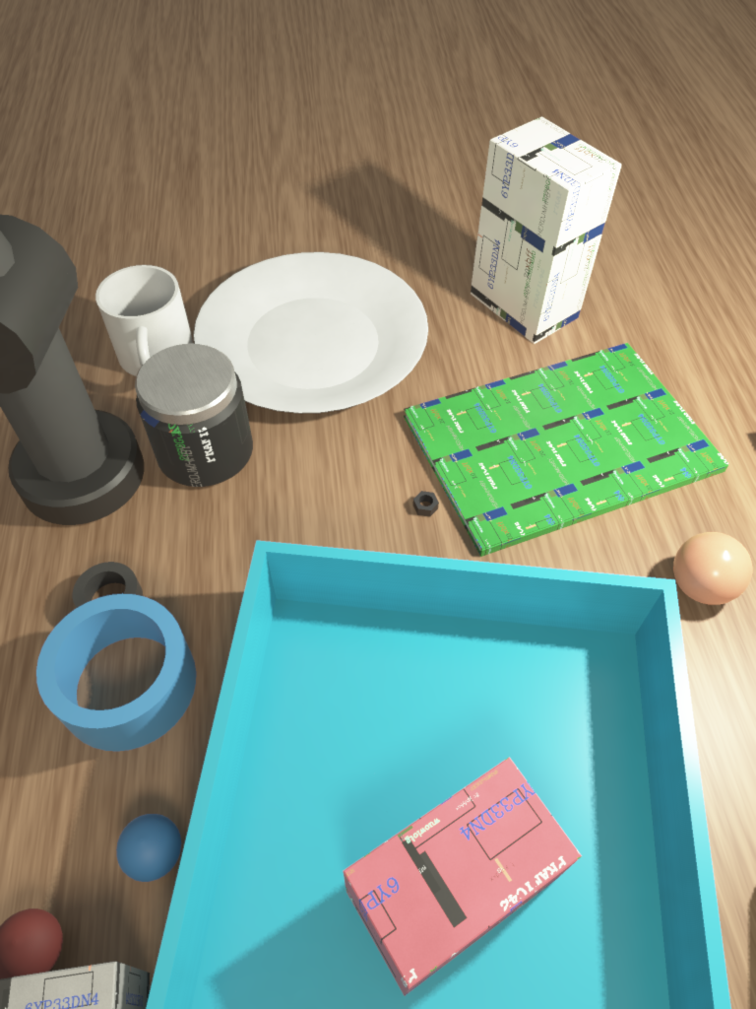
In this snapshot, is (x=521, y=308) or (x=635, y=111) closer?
(x=521, y=308)

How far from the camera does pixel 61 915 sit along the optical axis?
0.486m

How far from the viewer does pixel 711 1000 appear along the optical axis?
401 millimetres

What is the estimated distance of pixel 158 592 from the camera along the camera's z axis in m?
0.620

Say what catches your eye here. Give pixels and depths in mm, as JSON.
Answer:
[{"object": "nut", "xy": [425, 498], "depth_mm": 669}]

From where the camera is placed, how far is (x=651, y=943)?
477 millimetres

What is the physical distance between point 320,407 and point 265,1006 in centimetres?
46.1

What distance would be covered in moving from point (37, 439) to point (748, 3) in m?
1.324

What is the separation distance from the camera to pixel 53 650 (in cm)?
53.8

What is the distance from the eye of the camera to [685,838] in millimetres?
457

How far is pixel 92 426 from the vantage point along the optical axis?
2.039ft

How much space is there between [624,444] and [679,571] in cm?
14.6

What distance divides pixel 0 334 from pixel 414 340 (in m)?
0.392

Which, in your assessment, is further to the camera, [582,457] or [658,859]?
[582,457]

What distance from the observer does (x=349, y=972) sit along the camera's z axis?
1.532 feet

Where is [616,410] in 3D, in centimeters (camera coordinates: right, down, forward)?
(22.4, -8.8, 72.1)

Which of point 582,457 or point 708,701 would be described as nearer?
point 708,701

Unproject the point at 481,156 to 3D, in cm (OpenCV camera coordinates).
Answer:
(13.3, -44.7, 98.7)
